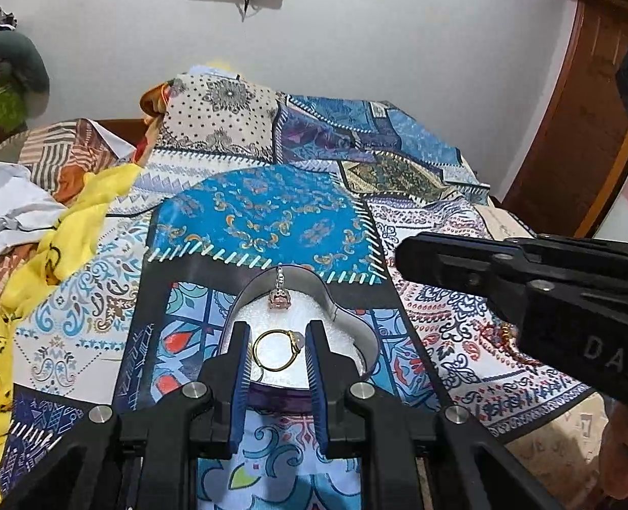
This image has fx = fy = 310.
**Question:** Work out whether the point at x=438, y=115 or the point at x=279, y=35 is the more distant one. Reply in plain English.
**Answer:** Comparing the point at x=279, y=35 and the point at x=438, y=115, the more distant object is the point at x=438, y=115.

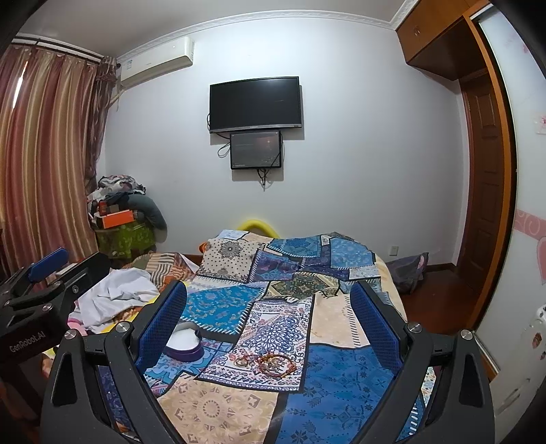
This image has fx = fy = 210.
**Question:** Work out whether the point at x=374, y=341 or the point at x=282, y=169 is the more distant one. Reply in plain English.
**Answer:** Comparing the point at x=282, y=169 and the point at x=374, y=341, the more distant object is the point at x=282, y=169.

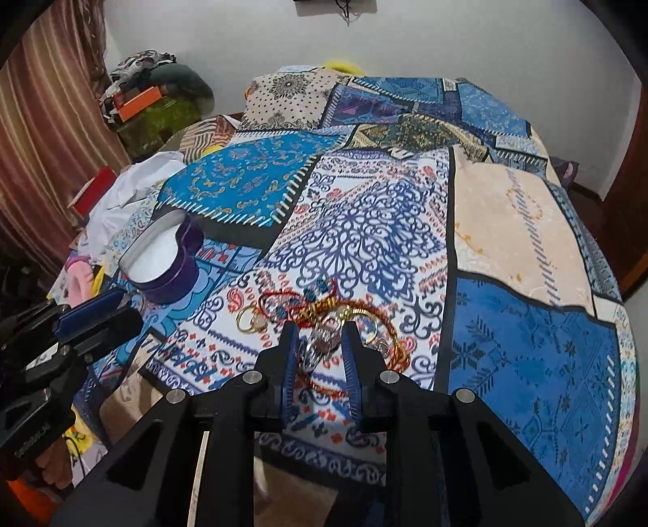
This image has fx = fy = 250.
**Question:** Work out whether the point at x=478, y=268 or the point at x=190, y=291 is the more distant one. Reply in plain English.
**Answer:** Comparing the point at x=190, y=291 and the point at x=478, y=268, the more distant object is the point at x=190, y=291.

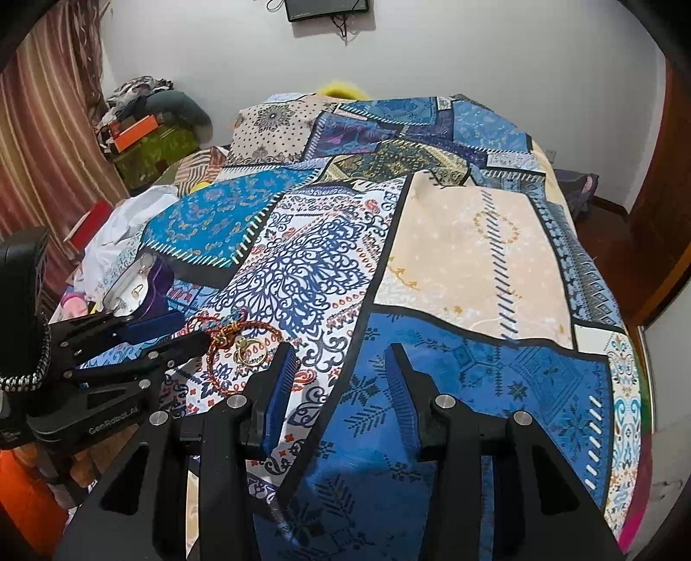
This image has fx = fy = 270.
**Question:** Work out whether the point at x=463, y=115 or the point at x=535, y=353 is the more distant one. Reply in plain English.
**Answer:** Comparing the point at x=535, y=353 and the point at x=463, y=115, the more distant object is the point at x=463, y=115.

